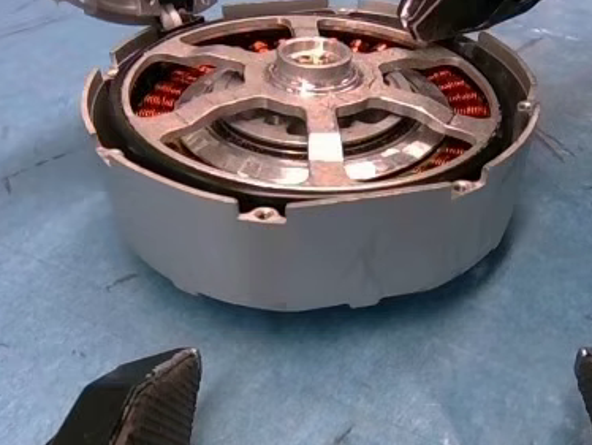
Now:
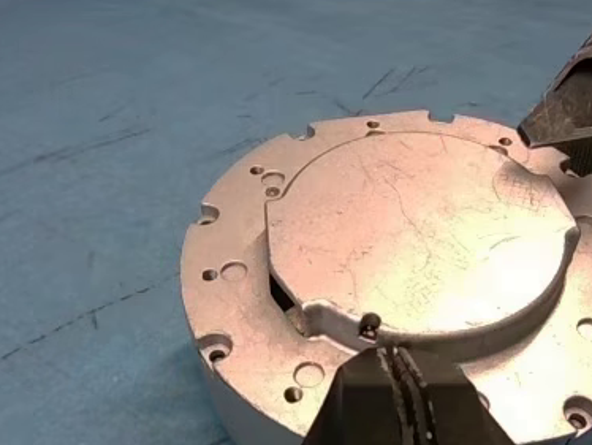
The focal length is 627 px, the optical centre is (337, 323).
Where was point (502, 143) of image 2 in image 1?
moved
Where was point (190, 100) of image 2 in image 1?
out of view
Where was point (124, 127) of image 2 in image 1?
[41, 15]
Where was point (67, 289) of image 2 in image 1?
out of view
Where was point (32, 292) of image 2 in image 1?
out of view
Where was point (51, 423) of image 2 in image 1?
out of view
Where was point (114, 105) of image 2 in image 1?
out of view
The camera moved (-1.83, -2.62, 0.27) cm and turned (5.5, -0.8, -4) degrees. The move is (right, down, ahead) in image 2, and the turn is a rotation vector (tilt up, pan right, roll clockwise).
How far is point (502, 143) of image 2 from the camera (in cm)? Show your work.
Same point in image 1: it moved, so can't triangulate
Depth by eye ≈ 15.0 cm
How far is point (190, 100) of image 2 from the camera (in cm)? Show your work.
Same point in image 1: out of view, so can't triangulate
Depth by eye ≈ 27.2 cm
